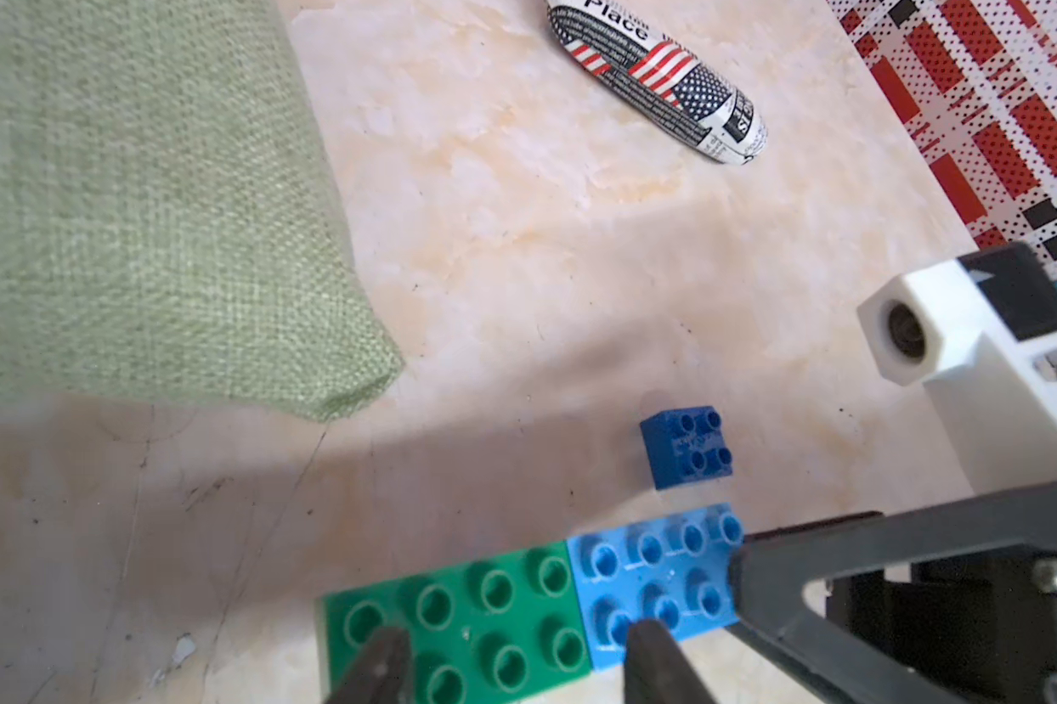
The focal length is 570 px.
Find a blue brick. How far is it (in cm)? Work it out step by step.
Pixel: (690, 455)
Opposite edges: (649, 455), (721, 436)
Span in the image = sqrt((721 - 649)^2 + (455 - 436)^2) = 74 px
Real span ≈ 3.4 cm
Distance from the camera = focal length * real span / span in the image = 570 * 3.4 / 74 = 26.2 cm
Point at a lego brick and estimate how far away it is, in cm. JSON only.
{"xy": [492, 615], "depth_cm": 13.6}
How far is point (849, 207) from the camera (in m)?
0.42
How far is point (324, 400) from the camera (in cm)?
13.3
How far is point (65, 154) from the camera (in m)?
0.10
